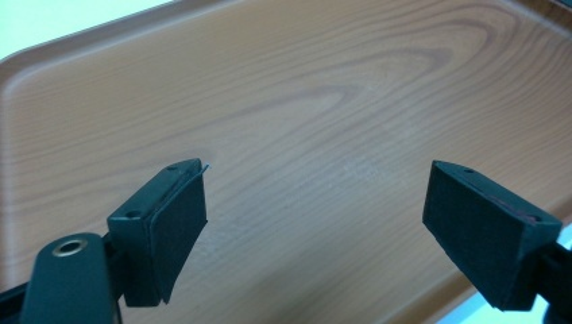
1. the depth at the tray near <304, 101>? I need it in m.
0.185 m
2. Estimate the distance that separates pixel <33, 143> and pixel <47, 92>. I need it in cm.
4.3 cm
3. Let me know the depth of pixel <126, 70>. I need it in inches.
8.1 in
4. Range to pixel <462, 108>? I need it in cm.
17.8 cm
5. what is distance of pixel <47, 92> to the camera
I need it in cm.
19.8 cm
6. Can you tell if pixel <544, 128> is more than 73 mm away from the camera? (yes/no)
yes
